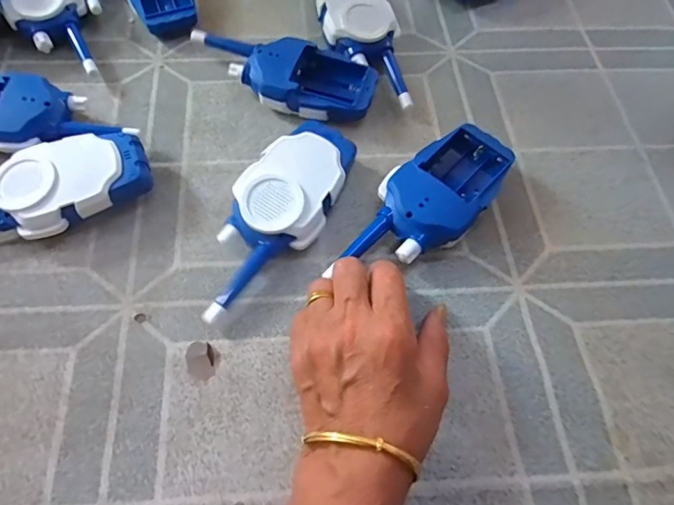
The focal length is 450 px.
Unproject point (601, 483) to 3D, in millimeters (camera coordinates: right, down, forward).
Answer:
(151, 132, 284)

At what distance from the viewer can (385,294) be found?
0.872 ft

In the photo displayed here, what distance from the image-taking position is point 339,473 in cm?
23.4

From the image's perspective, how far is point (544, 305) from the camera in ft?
1.08

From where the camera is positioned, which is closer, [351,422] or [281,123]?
[351,422]

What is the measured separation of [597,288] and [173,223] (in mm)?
307

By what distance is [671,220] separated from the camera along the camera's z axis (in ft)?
1.20

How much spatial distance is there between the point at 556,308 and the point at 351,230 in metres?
0.15

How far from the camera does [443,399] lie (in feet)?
0.87

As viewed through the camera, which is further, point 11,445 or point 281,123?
point 281,123

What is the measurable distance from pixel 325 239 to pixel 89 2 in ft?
0.97

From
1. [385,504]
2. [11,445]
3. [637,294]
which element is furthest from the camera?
[637,294]

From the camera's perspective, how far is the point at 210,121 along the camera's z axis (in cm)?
36.6

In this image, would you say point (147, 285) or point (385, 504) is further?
point (147, 285)

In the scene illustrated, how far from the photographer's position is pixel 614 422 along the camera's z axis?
29.8 centimetres

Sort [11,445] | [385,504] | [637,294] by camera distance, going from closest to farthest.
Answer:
1. [385,504]
2. [11,445]
3. [637,294]

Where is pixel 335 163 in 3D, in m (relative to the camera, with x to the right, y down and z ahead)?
(-0.002, -0.065, 0.322)

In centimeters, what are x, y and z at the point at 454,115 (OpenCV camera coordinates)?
(10.0, -12.0, 39.2)

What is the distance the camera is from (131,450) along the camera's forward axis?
26.4 centimetres

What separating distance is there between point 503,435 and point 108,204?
298 mm

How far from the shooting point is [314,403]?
25.6cm

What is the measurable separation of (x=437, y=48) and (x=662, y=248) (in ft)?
0.80

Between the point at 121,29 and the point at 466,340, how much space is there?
39.6cm
